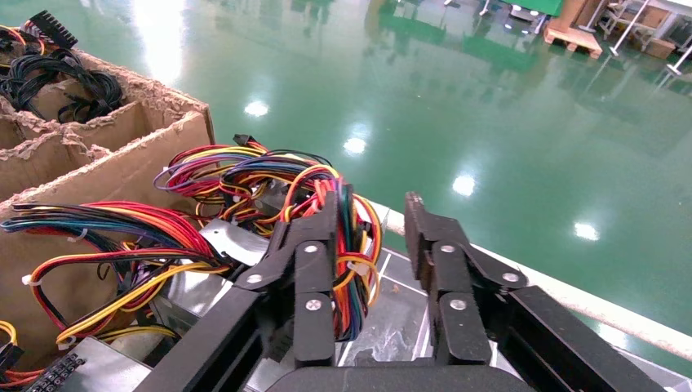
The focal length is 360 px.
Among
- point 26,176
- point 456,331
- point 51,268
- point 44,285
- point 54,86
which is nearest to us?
point 456,331

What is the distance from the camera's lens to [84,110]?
1.380 ft

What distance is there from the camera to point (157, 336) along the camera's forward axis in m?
0.305

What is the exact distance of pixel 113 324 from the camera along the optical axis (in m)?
0.270

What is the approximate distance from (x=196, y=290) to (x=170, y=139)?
167 mm

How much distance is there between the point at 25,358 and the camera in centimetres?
27.9

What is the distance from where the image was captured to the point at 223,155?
12.09 inches

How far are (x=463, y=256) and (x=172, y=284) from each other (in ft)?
0.746

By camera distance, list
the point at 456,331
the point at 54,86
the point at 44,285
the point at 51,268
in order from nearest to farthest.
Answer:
the point at 456,331 → the point at 51,268 → the point at 44,285 → the point at 54,86

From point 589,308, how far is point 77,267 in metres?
0.550

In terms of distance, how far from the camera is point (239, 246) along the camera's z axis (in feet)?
0.985

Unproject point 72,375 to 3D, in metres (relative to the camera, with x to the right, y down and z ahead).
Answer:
(-0.161, 0.102, 0.205)

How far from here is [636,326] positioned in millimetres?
432

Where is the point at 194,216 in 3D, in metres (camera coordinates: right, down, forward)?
(-0.150, 0.016, 0.347)

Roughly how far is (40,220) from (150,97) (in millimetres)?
227

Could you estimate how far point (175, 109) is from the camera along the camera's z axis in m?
0.399

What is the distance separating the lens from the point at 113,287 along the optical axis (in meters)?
0.331

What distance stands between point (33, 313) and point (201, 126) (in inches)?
8.56

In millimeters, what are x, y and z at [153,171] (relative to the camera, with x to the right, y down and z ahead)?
(-186, -28, 339)

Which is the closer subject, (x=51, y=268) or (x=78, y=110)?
(x=51, y=268)

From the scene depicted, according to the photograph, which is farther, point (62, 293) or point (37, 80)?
point (37, 80)

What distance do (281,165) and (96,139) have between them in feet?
0.766

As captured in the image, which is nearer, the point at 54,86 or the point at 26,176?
the point at 26,176
